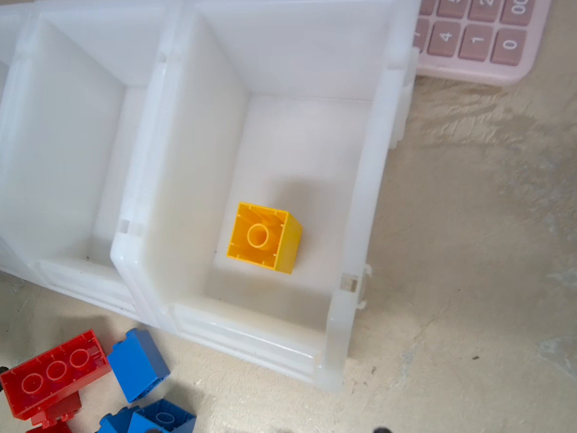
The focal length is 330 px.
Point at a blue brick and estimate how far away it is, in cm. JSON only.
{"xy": [138, 365], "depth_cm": 24.2}
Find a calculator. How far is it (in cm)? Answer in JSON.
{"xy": [481, 17], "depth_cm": 18.4}
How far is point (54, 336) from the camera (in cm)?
29.3
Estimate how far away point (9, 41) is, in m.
0.256
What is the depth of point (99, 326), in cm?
27.8
